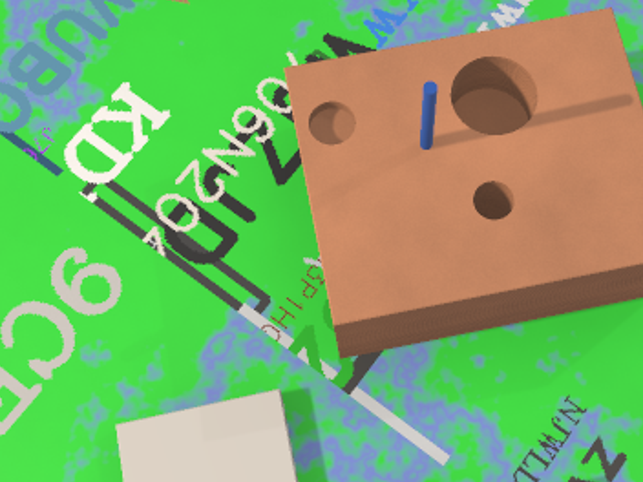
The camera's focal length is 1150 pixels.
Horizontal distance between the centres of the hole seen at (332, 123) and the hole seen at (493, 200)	6.9 centimeters
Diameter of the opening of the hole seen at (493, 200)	1.6 centimeters
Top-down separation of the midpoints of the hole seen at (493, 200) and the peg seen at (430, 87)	3.4 centimeters
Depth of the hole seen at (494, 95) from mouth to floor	3.0 centimeters
